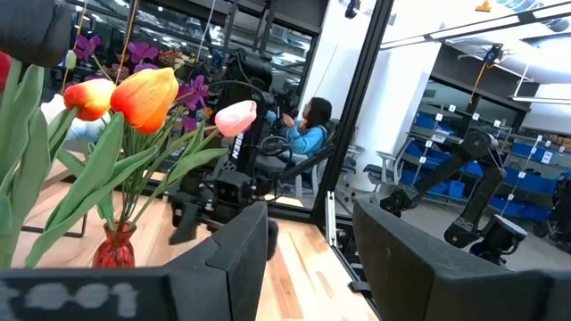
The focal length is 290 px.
- Turn this photo upside down. Is the gripper then to the left or right of the dark tulip at x=34, y=19? Return JSON.
- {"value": "left"}
- Suppose a depth sensor's output is colored so far things are bright and near things are dark. Which of the pink tulip at x=235, y=119 or the leaf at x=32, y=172 shows up darker? Return JSON.
- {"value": "the leaf"}
- If I tell the robot to shift its gripper rightward in the camera frame, will that help it reach the leaf? Return JSON.
- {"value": "no"}
- To slip past the leaf without contact, should the gripper travel along the right or left part of the frame? Return JSON.
- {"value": "right"}
- From the camera's view, which side of the pink tulip at x=235, y=119 should you push, left or right, to slide it away from the dark tulip at x=34, y=19? Return JSON.
- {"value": "left"}
- If pixels are streamed from the bottom row upward, does the leaf arrive after the pink tulip at x=235, y=119? Return JSON.
- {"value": "no"}
